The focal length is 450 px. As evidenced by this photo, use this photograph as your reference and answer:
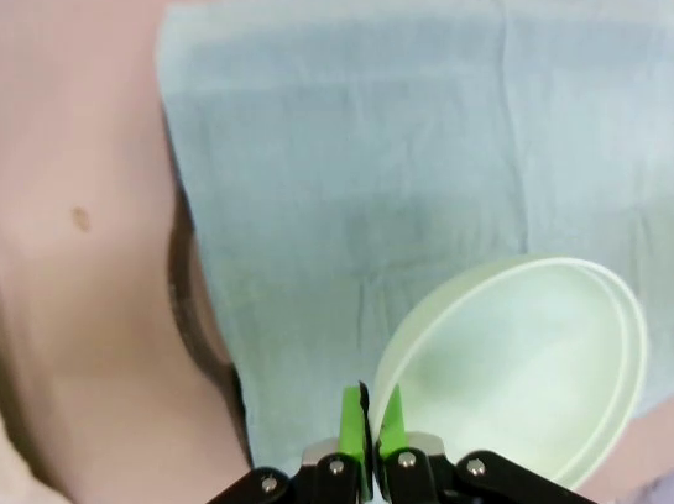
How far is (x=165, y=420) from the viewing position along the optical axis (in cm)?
26.7

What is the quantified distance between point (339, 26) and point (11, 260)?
240mm

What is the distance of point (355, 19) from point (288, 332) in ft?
0.624

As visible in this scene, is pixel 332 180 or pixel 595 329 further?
pixel 332 180

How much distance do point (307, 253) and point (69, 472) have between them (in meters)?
0.240

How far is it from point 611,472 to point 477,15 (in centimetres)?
43.7

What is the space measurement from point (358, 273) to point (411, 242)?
3.7 cm

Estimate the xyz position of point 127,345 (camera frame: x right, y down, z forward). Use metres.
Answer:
(-0.128, 0.057, 0.251)

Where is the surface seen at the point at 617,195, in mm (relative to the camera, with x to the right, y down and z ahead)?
(215, -43, 295)

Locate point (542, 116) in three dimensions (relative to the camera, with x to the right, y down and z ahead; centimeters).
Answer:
(13.8, -9.1, 27.1)

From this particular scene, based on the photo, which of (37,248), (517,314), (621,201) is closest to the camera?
(517,314)

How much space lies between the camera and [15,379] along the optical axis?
237 millimetres

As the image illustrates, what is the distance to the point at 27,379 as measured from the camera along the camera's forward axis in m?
0.240

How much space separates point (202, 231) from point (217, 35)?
11.2 cm

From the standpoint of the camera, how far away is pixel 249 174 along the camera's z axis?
0.243 metres

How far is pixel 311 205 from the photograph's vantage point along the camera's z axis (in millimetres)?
252

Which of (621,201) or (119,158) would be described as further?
(621,201)

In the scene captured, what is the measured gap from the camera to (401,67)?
245 mm

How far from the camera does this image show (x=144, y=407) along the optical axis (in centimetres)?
26.2

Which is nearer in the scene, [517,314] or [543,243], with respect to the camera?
[517,314]

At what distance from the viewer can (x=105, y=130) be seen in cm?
22.4

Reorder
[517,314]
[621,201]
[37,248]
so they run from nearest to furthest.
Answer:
[517,314]
[37,248]
[621,201]

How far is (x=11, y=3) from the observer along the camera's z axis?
0.192 m
